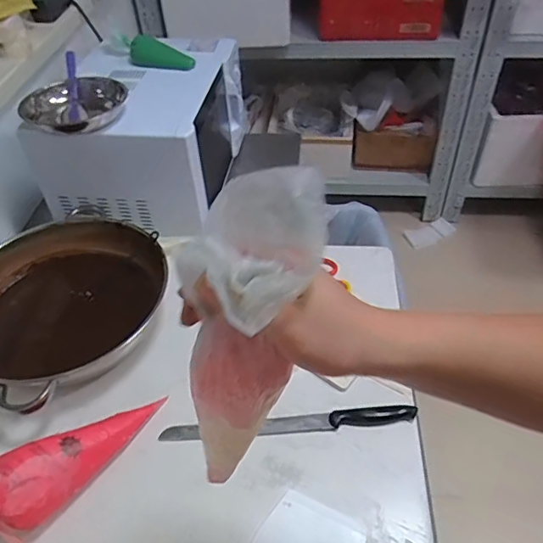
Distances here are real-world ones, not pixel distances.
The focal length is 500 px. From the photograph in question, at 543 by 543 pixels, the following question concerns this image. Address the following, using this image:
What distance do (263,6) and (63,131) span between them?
39.40 inches

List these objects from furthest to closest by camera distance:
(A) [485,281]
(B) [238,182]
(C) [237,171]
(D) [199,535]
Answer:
(A) [485,281] > (C) [237,171] > (D) [199,535] > (B) [238,182]

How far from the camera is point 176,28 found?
1.75 meters

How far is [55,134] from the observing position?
879 millimetres

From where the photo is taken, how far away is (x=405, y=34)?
5.486ft

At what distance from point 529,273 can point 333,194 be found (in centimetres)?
91.1

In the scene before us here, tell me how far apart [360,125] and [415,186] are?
1.240 ft

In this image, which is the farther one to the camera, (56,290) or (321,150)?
(321,150)

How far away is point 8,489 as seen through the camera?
0.60 m

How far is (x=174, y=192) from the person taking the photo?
0.96 m

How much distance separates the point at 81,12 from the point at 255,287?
130.2 centimetres

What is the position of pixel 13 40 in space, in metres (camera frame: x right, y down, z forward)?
(-0.537, -0.482, 1.041)

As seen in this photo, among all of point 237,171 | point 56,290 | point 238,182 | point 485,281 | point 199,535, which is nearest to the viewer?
point 238,182

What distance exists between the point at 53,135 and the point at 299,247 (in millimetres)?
730

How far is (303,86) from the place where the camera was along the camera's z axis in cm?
236.3

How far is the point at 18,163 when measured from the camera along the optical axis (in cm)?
104.5

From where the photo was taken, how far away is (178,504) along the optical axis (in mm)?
658

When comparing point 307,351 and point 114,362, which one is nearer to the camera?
point 307,351

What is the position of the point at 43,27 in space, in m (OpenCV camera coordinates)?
(-0.540, -0.579, 1.185)

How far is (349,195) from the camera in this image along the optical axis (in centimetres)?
224.9

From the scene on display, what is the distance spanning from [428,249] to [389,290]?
131.0 centimetres

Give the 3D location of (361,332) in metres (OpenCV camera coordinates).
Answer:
(0.056, 0.038, 0.312)

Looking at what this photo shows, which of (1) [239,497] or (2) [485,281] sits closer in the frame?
(1) [239,497]
